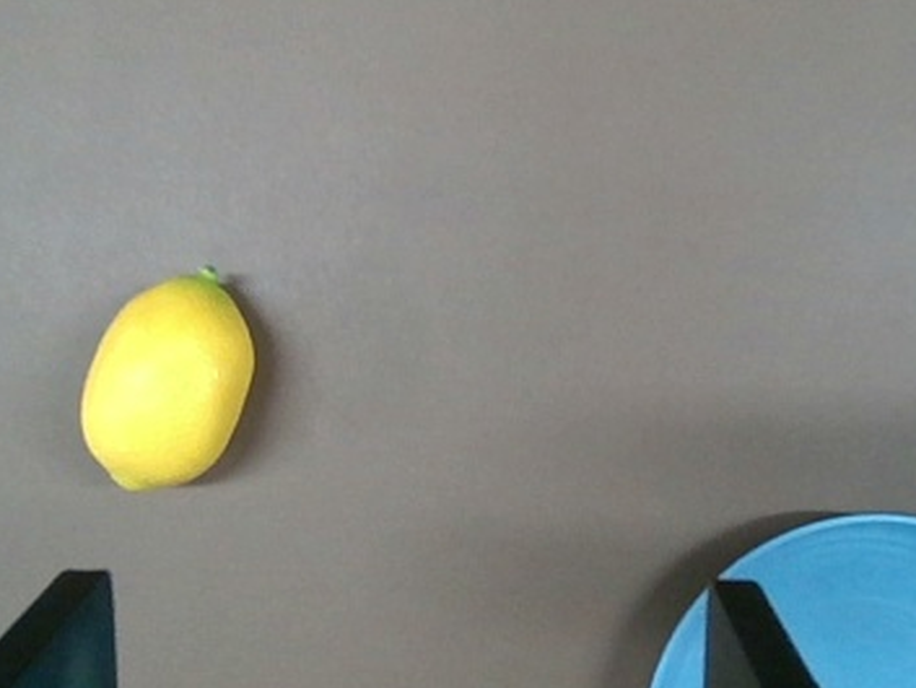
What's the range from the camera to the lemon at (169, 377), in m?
I'd say 0.386 m.
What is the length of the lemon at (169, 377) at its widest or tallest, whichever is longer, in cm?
I'd say 9.5 cm.
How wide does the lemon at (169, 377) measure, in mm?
The lemon at (169, 377): about 61 mm.
